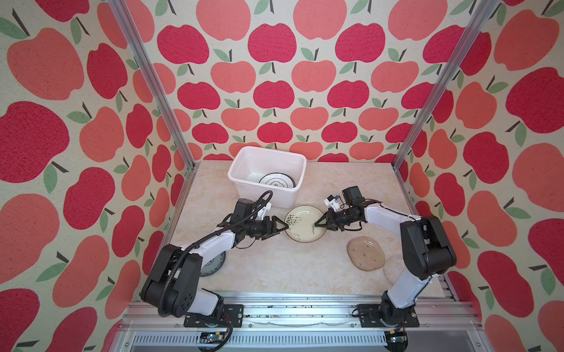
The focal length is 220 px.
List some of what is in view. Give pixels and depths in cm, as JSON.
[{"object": "brown glass plate", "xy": [365, 252], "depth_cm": 90.8}]
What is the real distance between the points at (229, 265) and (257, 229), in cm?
23.8
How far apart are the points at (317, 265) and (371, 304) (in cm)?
23.0
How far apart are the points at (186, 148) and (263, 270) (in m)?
0.778
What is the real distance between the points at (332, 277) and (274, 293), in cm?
23.1
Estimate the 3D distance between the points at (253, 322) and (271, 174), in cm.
64.5
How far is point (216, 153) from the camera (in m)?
1.223
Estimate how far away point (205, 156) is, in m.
1.234
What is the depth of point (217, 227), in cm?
64.3
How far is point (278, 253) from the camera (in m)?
0.906
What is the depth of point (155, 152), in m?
0.938
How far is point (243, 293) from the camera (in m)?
1.054
